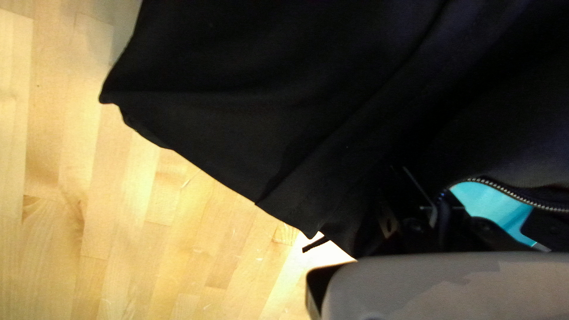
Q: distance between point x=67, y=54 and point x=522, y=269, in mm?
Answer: about 325 mm
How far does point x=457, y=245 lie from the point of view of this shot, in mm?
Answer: about 117 mm
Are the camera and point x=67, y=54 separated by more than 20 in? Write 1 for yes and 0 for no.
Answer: 0
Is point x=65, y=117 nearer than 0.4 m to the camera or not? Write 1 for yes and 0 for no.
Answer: 1
